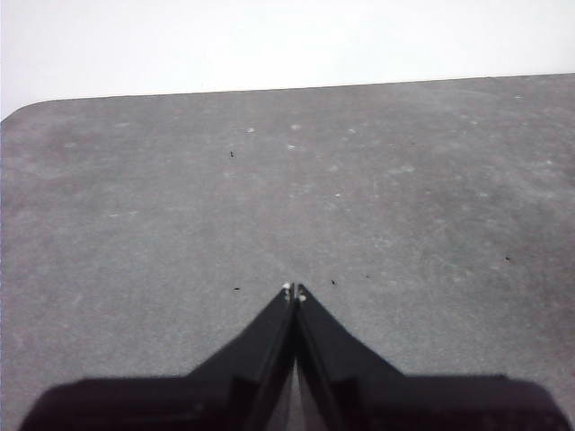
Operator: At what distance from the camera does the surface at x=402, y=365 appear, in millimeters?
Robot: 249 millimeters
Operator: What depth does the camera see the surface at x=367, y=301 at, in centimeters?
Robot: 29.4 centimeters
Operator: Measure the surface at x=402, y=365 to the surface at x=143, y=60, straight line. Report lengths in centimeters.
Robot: 64.9 centimeters
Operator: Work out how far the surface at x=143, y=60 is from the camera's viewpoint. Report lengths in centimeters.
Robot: 69.0 centimeters
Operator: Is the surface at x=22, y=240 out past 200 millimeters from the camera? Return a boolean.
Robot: true
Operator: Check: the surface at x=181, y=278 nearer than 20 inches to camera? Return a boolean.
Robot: true
